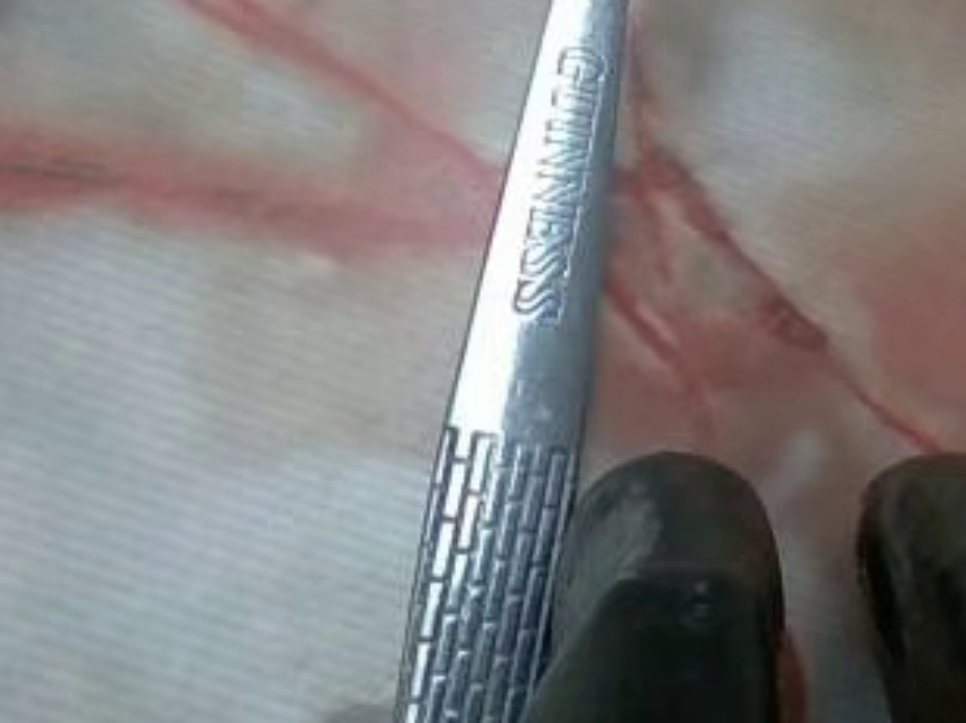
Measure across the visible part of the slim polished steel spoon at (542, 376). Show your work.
True size ≈ 1.2 cm
Edge pixels: (462, 362), (591, 385)
Size in the image = sqrt((591 - 462)^2 + (385 - 362)^2) = 131 px
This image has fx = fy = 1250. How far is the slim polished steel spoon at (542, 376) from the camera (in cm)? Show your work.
Depth = focal length * true size / size in the image = 1250 * 1.2 / 131 = 11.5 cm
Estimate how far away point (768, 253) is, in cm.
11.9
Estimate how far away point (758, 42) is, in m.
0.12
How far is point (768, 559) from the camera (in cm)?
9.8
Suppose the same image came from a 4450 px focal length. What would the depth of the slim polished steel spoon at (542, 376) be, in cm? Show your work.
Depth = focal length * true size / size in the image = 4450 * 1.2 / 131 = 40.8 cm
